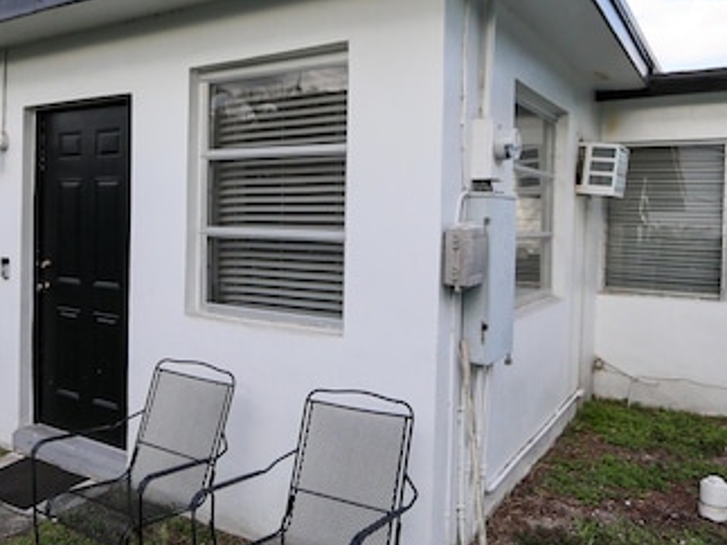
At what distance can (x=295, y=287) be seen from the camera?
10.6ft

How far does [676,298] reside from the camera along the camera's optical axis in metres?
6.05

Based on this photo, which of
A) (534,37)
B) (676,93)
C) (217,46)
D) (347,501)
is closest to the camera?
(347,501)

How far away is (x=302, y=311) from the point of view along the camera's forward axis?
10.5ft

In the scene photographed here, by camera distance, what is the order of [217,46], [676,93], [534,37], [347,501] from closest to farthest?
1. [347,501]
2. [217,46]
3. [534,37]
4. [676,93]

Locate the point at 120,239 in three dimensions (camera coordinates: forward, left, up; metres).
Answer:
(3.70, 1.50, 0.20)

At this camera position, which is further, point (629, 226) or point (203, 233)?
point (629, 226)

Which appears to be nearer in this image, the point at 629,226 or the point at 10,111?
the point at 10,111

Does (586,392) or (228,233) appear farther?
(586,392)

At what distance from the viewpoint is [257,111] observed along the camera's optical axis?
10.7ft

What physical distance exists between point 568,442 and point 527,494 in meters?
1.16

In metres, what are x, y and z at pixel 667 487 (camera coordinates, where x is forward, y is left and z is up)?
(4.27, -1.79, -1.28)

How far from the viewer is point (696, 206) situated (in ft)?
19.7

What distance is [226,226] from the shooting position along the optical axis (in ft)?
11.2

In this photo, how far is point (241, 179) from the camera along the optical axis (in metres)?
3.35

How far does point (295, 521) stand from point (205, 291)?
4.32ft

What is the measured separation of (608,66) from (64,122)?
394cm

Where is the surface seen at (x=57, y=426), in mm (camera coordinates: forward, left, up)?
(4078, 2076, -1035)

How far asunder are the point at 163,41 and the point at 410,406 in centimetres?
233

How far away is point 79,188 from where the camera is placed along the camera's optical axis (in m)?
3.86

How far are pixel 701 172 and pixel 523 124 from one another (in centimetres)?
240

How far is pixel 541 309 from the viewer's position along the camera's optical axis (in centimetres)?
450

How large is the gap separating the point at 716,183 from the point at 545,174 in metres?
2.02
